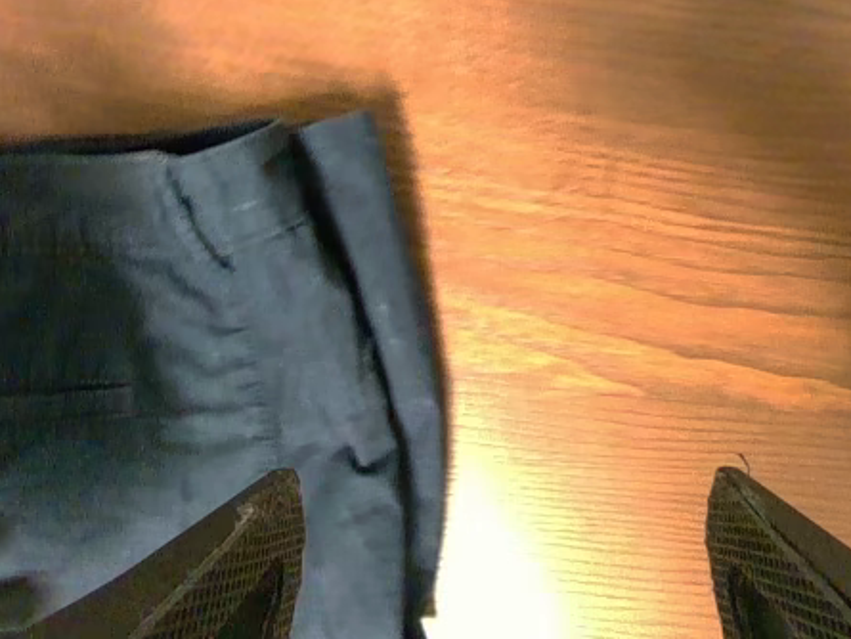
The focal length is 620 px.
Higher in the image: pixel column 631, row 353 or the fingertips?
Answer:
pixel column 631, row 353
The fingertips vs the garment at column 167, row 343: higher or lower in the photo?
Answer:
lower
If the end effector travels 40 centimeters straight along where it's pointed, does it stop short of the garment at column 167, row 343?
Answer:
no
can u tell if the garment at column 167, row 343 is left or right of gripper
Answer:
left
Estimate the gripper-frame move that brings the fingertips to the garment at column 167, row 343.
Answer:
left 14.8 centimeters / down 6.2 centimeters / forward 16.4 centimeters
